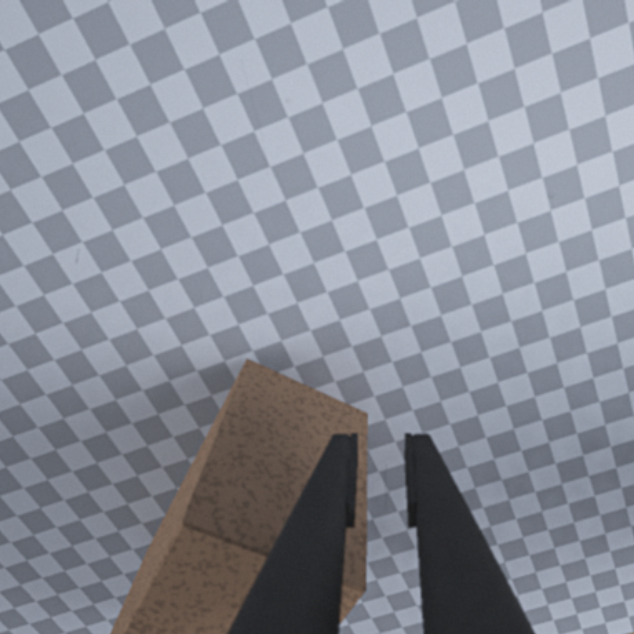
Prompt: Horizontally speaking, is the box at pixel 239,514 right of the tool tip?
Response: No.

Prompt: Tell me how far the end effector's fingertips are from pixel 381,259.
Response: Around 0.075 m.

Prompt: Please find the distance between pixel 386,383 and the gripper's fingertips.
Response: Around 0.070 m.

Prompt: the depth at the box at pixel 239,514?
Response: Around 0.164 m.

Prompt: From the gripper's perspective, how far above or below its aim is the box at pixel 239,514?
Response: 0.013 m down.

